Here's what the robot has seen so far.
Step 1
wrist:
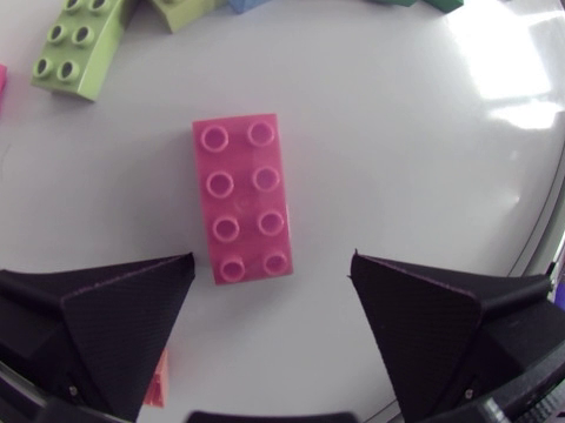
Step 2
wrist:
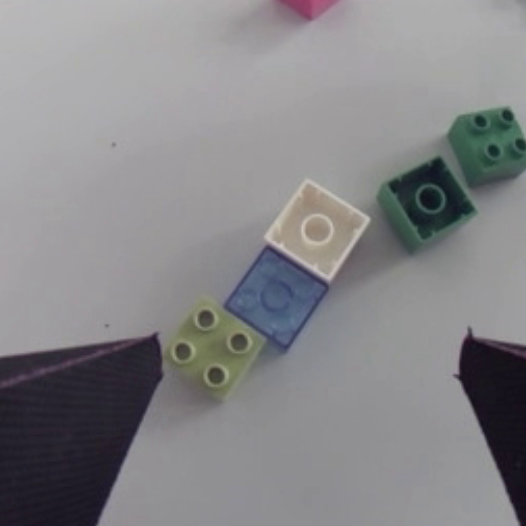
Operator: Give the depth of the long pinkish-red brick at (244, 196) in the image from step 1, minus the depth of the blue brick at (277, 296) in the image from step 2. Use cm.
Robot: -9.1 centimeters
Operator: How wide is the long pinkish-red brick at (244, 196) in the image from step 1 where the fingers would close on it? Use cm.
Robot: 3.0 centimeters
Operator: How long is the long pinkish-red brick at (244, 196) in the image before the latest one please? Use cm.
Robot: 6.0 centimeters
